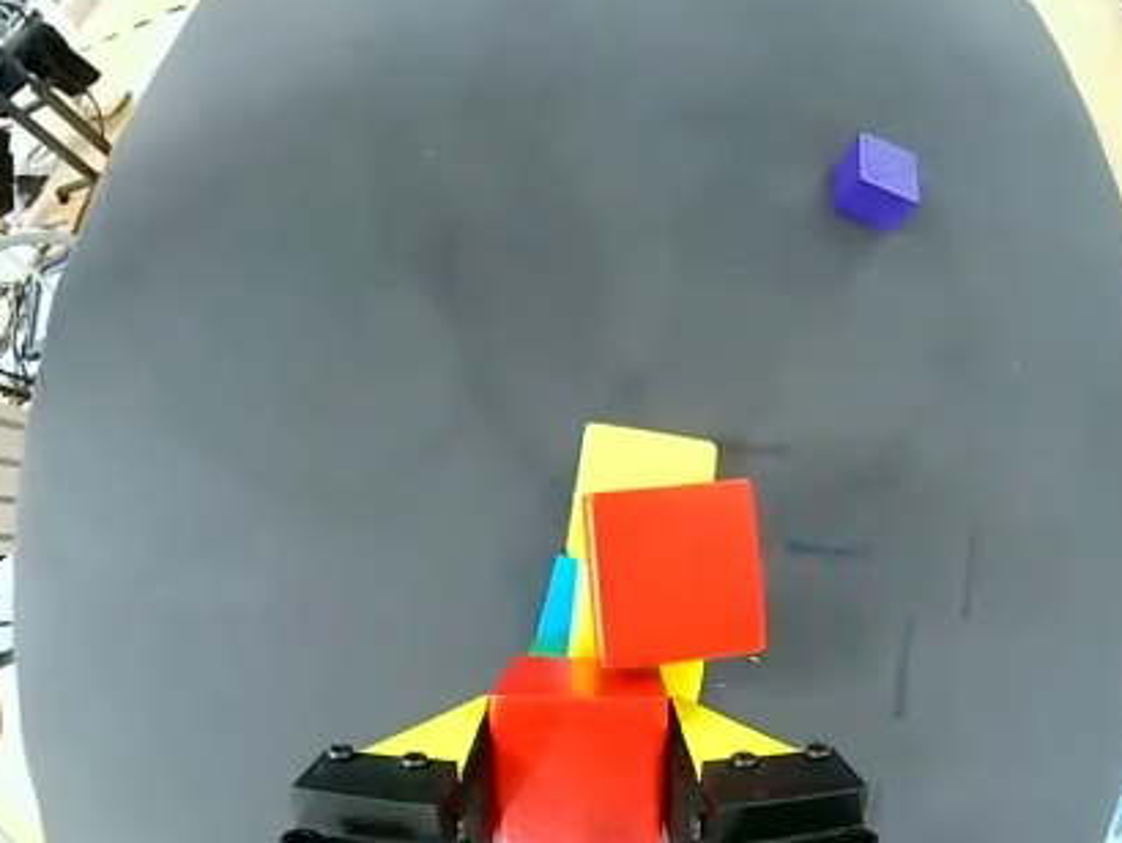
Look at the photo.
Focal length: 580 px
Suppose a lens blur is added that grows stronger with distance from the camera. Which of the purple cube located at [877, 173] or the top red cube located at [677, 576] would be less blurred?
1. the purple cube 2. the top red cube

2

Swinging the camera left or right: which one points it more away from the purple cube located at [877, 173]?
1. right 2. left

2

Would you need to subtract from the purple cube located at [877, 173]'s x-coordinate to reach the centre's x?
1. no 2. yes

2

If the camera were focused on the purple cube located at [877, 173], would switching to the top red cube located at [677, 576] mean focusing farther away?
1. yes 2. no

2

